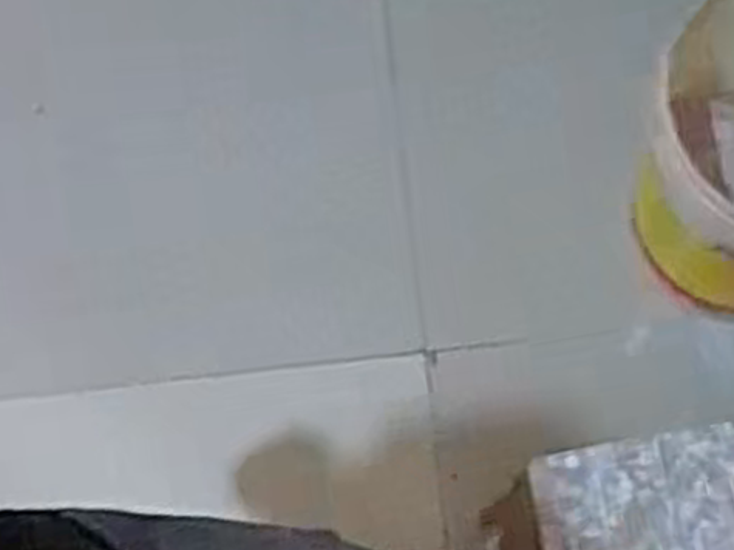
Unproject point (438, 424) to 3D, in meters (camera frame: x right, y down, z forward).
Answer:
(0.089, 0.186, 1.458)

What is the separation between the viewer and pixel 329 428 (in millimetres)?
1469

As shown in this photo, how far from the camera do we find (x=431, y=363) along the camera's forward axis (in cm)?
146.5

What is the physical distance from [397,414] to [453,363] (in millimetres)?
94

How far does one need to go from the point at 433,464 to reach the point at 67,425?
44.9 centimetres

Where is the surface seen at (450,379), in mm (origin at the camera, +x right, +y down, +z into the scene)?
(106, 132, 1471)

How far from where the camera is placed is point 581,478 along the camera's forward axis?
964 mm

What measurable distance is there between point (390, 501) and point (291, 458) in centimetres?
13.5

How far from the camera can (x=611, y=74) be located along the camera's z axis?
63.14 inches

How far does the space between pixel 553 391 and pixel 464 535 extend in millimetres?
212

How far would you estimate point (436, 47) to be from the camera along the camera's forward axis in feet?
5.541

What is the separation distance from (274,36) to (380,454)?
62.2cm

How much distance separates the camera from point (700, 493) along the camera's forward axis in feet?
3.104

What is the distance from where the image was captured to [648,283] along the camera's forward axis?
1462 millimetres

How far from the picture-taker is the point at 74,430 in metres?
1.479

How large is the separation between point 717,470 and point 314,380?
63.9 cm

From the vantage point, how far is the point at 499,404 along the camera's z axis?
1.461m

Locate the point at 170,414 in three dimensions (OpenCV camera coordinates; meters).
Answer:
(-0.240, 0.175, 1.488)
